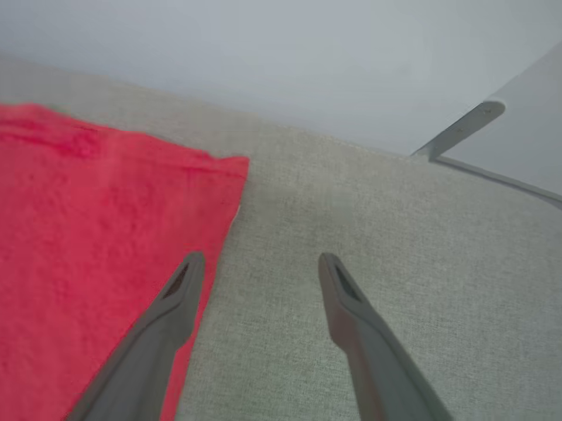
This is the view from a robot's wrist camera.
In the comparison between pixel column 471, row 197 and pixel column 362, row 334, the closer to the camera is pixel column 362, row 334.
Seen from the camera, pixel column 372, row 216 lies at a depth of 8.5 inches.
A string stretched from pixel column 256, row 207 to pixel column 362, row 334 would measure 5.4 inches.
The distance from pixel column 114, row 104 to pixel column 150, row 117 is 1.2 inches.
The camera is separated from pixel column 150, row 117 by 8.4 inches.
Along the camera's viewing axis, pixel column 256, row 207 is 7.9 inches out.
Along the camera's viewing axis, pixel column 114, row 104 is 8.3 inches out.
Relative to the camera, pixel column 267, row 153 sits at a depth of 8.6 inches.
